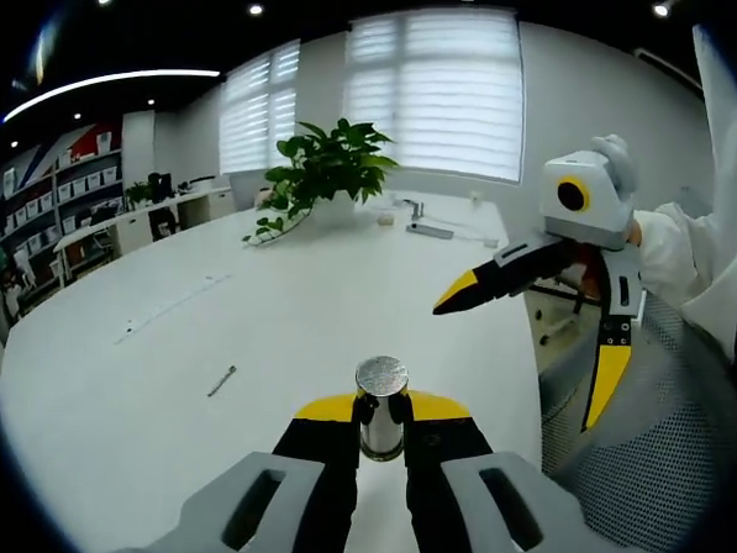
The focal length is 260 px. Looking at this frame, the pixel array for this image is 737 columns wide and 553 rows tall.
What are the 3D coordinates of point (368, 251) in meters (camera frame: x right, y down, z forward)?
(0.000, -0.062, 0.638)

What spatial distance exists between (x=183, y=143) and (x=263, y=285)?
548.5cm

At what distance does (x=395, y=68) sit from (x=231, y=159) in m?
2.72

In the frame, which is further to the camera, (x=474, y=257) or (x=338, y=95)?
(x=338, y=95)

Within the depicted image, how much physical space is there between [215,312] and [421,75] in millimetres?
2531

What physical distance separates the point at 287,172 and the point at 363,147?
0.25 m

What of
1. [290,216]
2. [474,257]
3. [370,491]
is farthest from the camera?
[290,216]

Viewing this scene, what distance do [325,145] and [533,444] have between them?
851mm

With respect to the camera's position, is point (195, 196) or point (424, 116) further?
point (195, 196)

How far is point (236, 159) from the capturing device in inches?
127.68

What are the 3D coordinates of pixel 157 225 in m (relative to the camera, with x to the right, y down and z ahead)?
(-3.006, -0.735, 2.752)

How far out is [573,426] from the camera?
6.65 inches

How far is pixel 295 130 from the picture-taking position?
262.6cm

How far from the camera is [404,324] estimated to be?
1.202 ft

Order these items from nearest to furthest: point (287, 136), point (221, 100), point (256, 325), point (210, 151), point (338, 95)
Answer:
point (256, 325) < point (338, 95) < point (287, 136) < point (221, 100) < point (210, 151)

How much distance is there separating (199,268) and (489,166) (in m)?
2.24

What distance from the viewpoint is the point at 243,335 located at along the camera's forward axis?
0.33m

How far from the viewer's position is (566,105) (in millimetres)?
1365

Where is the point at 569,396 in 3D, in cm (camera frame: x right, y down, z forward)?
(21.8, 13.1, 19.8)

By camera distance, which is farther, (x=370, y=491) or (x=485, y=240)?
(x=485, y=240)

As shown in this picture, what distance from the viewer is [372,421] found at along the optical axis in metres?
0.10

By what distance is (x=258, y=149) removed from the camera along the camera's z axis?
300.6 cm

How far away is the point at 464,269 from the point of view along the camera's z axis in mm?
552
